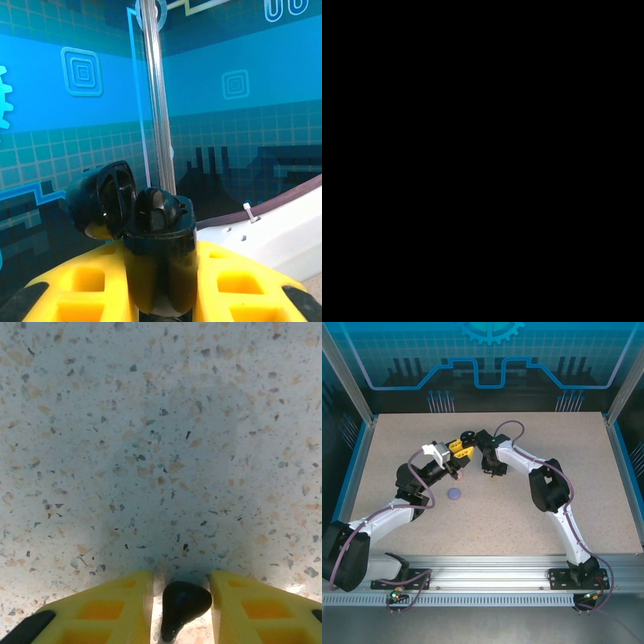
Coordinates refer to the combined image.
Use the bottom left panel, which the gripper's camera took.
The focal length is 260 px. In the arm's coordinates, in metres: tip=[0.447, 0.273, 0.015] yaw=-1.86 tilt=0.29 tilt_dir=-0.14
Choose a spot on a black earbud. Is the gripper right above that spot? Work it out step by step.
Black earbud: pixel (183, 604)
Spot straight below the gripper: (181, 583)
Error right in the picture ≈ 0.001 m
Error up in the picture ≈ -0.004 m
Picture right, in the arm's axes = (cos(yaw), sin(yaw)) = (cos(-1.86), sin(-1.86)) = (-0.285, -0.958)
Picture up, in the arm's axes = (-sin(yaw), cos(yaw)) = (0.958, -0.285)
Move = error right * picture right + error up * picture up = 0.001 * (-0.285, -0.958) + (-0.004) * (0.958, -0.285) = (-0.004, 0.000) m
New position = tip + move = (0.447, 0.273) + (-0.004, 0.000) = (0.443, 0.273) m
Distance to move = sqrt((-0.004)^2 + 0.000^2) = 0.004 m
Lined up (within 0.02 m)? 0.004 < 0.02, so yes
